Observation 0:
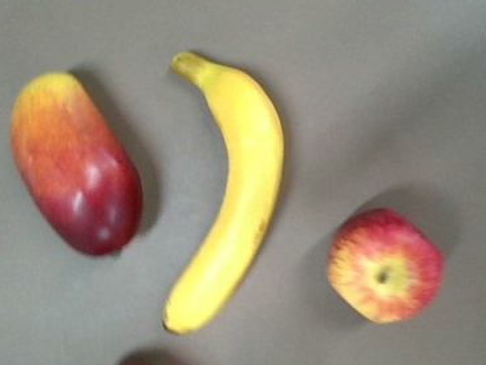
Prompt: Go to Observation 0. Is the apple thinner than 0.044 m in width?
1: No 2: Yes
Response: 1: No

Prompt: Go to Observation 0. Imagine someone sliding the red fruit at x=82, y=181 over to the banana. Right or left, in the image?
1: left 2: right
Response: 2: right

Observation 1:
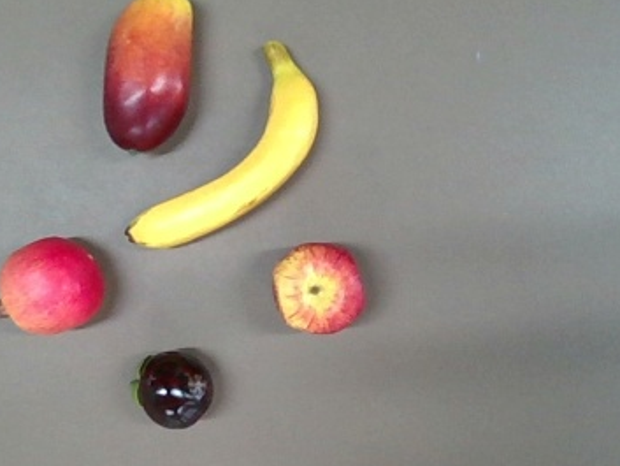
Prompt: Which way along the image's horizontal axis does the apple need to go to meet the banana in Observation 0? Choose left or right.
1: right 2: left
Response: 2: left

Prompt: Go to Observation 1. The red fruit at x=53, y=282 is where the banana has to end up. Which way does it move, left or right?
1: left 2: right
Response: 1: left

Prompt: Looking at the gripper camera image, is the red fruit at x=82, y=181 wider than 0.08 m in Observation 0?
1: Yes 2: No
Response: 2: No

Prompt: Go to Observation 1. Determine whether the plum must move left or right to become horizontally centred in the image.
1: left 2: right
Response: 2: right

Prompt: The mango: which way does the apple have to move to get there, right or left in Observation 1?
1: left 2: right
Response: 1: left

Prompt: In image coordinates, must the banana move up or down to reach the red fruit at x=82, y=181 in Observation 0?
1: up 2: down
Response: 2: down

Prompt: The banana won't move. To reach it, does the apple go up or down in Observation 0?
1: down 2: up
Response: 2: up

